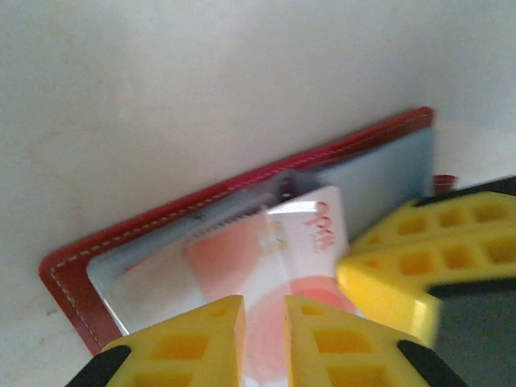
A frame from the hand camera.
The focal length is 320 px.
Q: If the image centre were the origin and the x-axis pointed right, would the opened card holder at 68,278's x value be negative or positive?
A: Negative.
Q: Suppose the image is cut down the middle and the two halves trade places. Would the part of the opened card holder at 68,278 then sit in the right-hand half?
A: Yes.
